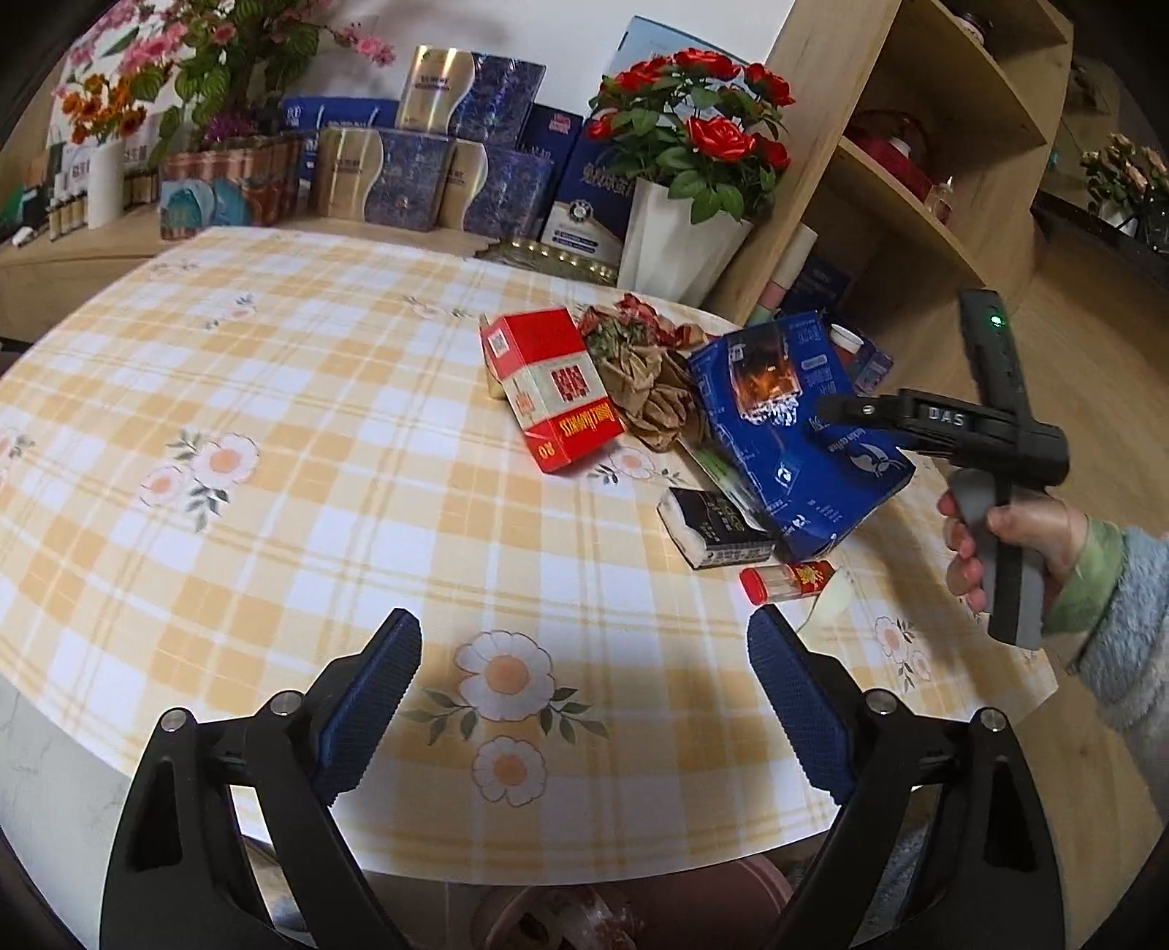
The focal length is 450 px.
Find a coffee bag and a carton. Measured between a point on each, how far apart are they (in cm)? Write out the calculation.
Coffee bag: at (797, 432), depth ~ 27.5 cm
Carton: at (552, 395), depth ~ 23.9 cm
Difference across the image ~ 16.0 cm
Depth difference = 27.5 - 23.9 = 3.6 cm
Total distance = sqrt(difference across the image**2 + depth difference**2) = sqrt(16.0**2 + 3.6**2) = 16.4 cm
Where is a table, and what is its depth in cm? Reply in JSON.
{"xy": [293, 439], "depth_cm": 20.3}
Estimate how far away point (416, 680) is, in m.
0.147
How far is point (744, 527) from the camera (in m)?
0.252
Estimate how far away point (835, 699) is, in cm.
7.0
